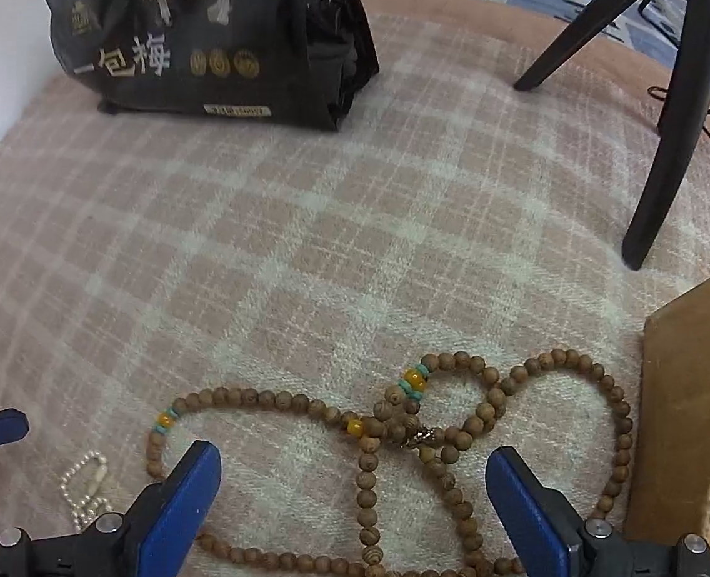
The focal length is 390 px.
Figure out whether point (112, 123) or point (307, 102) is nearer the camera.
It looks like point (307, 102) is nearer.
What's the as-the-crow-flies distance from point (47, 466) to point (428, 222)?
Around 0.225 m.
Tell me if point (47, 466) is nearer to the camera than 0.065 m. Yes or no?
No.
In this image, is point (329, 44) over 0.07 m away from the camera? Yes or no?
Yes.
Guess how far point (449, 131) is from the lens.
Approximately 0.191 m.
